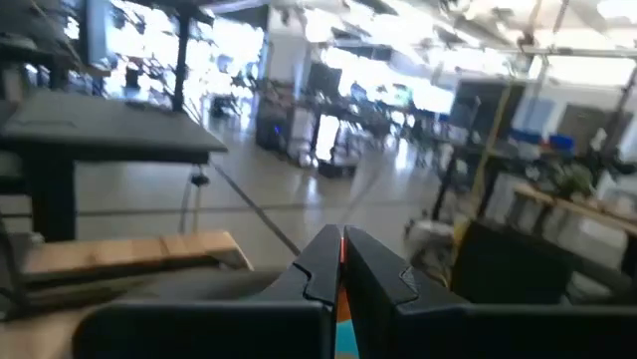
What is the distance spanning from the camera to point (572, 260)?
67.78 inches

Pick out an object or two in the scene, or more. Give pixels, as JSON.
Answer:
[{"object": "tiny orange-red ball", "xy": [343, 239]}]

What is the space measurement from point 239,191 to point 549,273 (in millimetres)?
2534

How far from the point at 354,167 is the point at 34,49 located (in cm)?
375.3

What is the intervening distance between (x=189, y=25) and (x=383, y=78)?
12.601 feet

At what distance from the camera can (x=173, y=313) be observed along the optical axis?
35 millimetres

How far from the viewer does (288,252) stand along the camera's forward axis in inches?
92.68

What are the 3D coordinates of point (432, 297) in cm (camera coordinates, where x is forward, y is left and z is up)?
(6.0, -2.2, -2.1)

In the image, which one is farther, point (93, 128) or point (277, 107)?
point (277, 107)

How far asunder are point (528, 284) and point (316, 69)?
3.598 metres

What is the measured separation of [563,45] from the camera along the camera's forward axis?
3.521m

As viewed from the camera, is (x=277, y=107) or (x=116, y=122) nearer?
(x=116, y=122)

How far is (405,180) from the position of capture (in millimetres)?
4889

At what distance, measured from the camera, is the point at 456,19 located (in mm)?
4194

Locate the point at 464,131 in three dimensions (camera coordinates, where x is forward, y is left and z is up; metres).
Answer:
(2.476, -1.149, 0.395)

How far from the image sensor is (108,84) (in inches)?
136.24

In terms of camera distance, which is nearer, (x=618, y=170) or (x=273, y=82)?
(x=618, y=170)

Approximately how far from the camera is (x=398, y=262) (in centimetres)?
7.6
